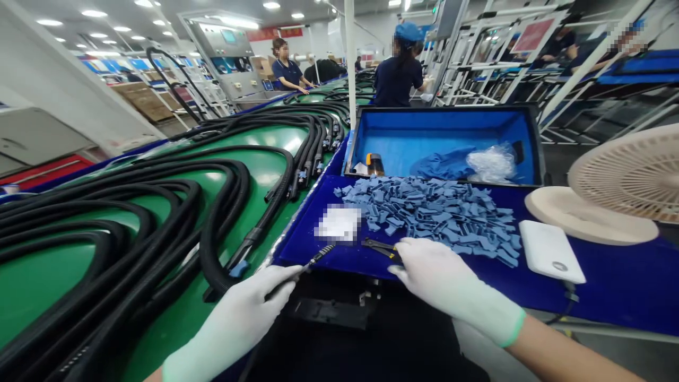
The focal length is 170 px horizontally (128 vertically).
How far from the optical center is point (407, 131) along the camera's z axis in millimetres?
806

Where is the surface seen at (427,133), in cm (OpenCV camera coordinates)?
(40.1, -36.3, 80.6)

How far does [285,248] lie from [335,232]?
13.6 cm

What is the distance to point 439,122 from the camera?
75.5cm

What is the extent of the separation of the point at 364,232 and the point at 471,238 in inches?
9.15

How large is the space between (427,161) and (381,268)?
0.604m

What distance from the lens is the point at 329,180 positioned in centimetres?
60.3

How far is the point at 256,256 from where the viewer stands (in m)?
0.461

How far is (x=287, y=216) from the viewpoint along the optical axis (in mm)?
552

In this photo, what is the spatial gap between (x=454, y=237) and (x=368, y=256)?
0.647 feet

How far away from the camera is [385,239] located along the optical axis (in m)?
0.406

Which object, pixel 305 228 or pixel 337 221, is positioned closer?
pixel 337 221

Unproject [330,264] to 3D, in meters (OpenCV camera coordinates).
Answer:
(-0.032, 0.216, 0.366)

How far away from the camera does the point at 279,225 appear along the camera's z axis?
526 millimetres

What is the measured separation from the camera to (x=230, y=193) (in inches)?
25.23

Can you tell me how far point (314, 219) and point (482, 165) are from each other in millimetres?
660

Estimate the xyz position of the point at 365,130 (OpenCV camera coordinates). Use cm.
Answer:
(10.4, -39.6, 82.1)

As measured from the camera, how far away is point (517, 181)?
590 millimetres

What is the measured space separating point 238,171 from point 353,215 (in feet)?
2.171
